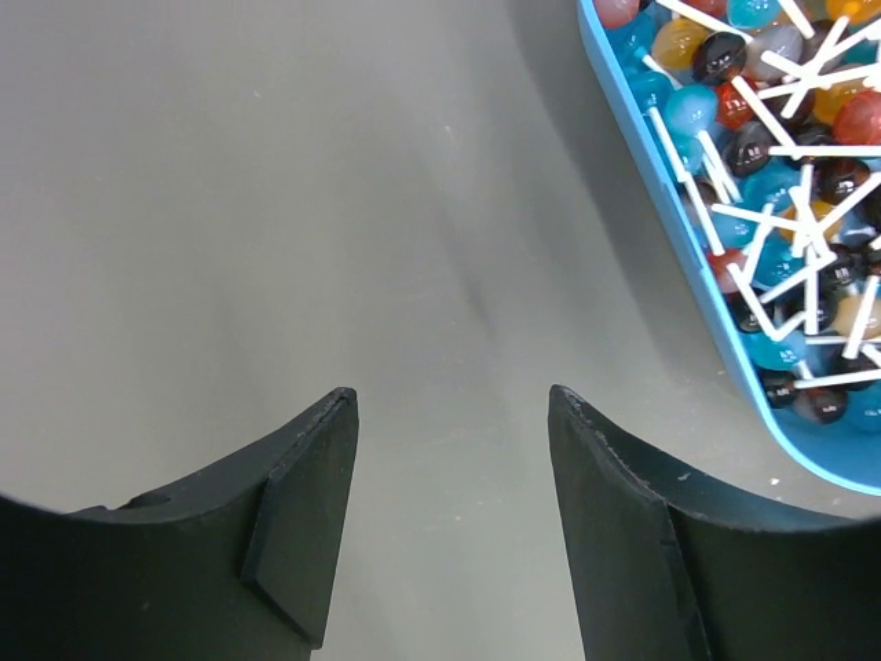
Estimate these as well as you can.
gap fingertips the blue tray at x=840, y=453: 4.6 inches
